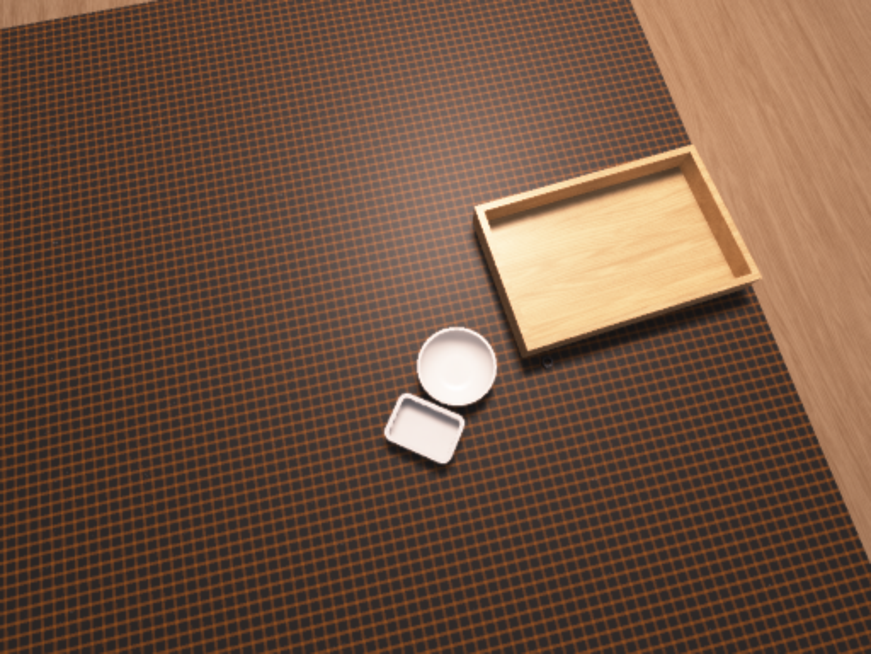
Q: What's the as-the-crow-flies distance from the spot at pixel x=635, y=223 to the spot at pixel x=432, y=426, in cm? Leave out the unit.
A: 38
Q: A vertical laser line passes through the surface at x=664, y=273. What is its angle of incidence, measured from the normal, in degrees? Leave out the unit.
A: 0
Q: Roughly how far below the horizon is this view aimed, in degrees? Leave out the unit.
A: 75
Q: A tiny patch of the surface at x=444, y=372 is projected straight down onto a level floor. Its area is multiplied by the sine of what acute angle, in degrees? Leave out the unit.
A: 88
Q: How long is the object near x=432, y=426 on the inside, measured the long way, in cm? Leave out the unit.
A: 7
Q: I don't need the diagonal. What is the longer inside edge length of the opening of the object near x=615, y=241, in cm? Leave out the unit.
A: 29
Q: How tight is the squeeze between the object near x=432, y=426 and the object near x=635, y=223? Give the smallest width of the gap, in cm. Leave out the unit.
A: 11
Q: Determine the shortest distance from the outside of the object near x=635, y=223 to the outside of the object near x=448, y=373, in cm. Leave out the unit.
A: 4
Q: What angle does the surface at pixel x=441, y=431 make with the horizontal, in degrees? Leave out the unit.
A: 0
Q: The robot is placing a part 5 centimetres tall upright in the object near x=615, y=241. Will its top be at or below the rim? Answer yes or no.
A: no
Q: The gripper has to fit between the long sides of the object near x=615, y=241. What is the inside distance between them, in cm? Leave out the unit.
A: 18
